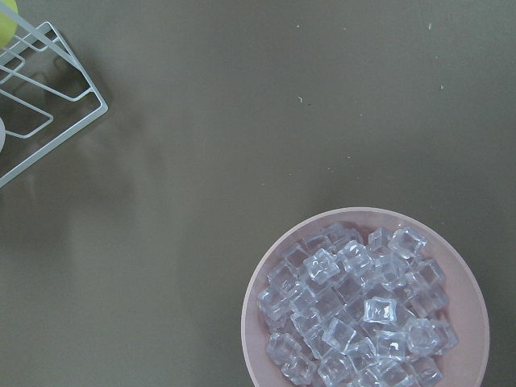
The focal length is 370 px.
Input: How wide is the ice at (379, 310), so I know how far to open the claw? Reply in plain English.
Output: From the image, the width of the ice at (379, 310) is estimated at 2.7 cm.
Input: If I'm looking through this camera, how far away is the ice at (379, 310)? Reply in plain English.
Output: The estimated depth of the ice at (379, 310) from the camera is 33.7 cm.
